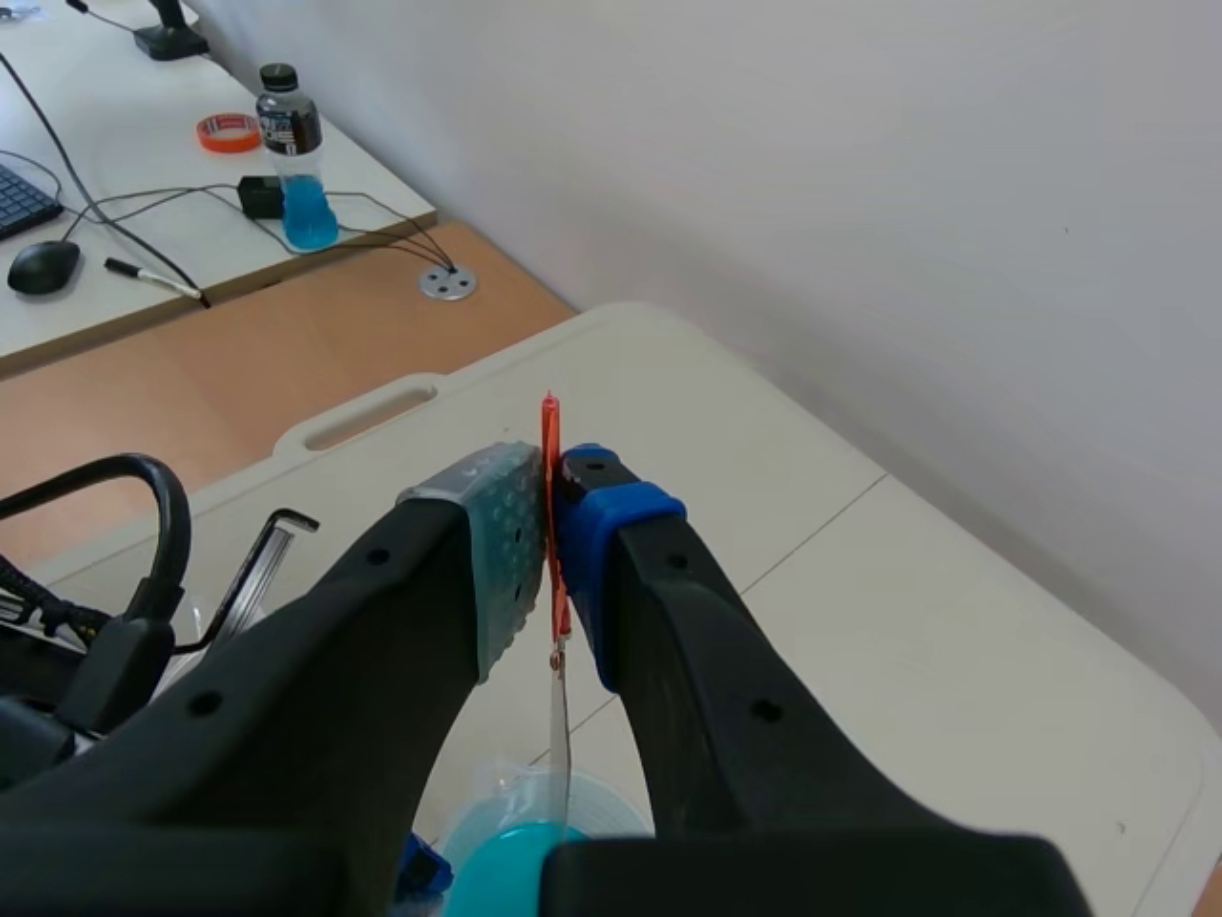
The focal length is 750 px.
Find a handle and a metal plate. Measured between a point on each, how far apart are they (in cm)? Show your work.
Handle: at (401, 396), depth ~ 56.4 cm
Metal plate: at (440, 285), depth ~ 99.0 cm
Difference in the image plane ~ 19.5 cm
Depth difference = 99.0 - 56.4 = 42.6 cm
Total distance = sqrt(difference in the image plane**2 + depth difference**2) = sqrt(19.5**2 + 42.6**2) = 46.9 cm
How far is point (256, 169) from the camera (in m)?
1.10
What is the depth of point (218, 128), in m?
1.15
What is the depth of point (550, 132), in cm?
86.3
